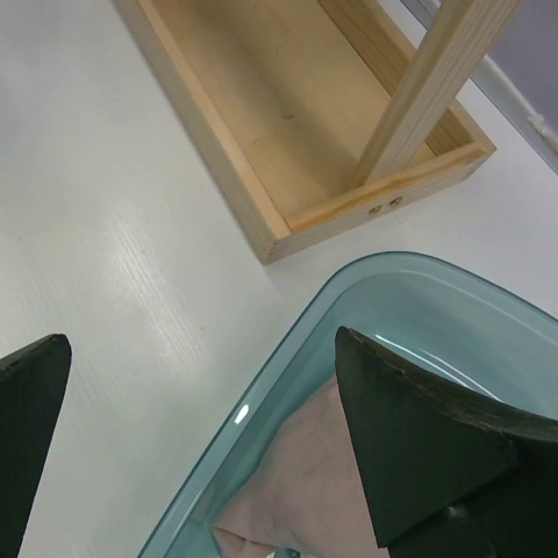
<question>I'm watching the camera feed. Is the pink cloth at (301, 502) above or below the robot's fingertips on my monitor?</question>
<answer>below</answer>
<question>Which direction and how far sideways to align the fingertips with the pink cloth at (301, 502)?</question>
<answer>59 mm to the right</answer>
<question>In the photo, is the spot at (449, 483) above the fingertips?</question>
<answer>no</answer>
